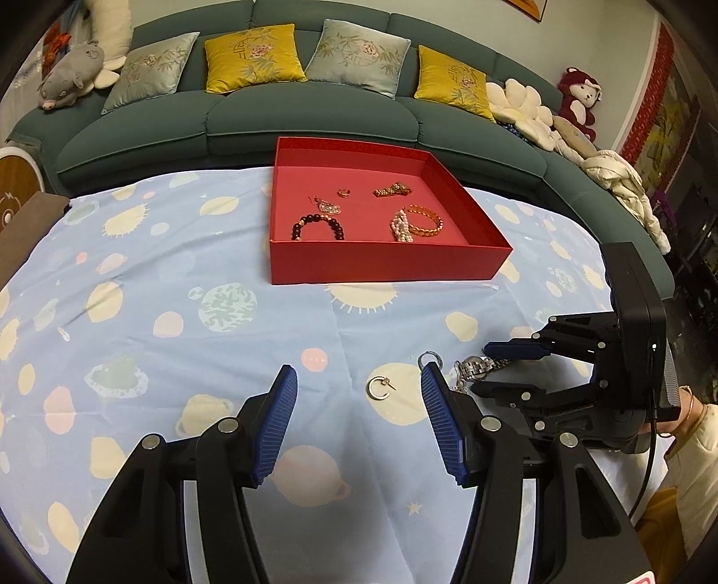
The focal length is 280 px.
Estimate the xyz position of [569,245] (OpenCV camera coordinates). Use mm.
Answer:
(410, -111, 427)

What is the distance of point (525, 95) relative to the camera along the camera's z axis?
3.570ft

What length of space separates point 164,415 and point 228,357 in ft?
0.222

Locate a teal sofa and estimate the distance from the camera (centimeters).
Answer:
[314,117], 71.6 centimeters

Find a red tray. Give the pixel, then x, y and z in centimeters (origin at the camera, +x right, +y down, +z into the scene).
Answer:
(386,265), at (2.3, -3.2, 24.3)

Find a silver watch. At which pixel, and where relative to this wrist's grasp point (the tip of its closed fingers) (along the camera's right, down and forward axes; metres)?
(478, 366), offset (0.102, 0.021, 0.090)

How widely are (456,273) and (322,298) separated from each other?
0.139m

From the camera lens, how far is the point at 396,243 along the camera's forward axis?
222 mm

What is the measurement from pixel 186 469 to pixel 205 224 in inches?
10.82

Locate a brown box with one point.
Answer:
[27, 216]

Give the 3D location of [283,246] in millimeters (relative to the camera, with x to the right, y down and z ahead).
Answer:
(-58, -42, 201)

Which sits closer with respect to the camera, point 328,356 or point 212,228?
point 328,356

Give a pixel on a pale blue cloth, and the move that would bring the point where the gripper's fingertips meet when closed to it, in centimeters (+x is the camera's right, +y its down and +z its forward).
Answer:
(180, 315), offset (-15.0, -2.4, 6.7)

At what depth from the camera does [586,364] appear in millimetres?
248

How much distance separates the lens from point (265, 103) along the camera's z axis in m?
0.686

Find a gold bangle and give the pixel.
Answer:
(426,221)

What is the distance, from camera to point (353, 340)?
0.216m

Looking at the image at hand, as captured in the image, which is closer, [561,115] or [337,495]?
[337,495]

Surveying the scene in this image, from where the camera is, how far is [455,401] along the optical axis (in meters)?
0.089

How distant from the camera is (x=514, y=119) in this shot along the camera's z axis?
1031 mm

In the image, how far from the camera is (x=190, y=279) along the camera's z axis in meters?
0.220

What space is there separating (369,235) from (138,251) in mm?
260

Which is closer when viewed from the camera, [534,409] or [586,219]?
[534,409]
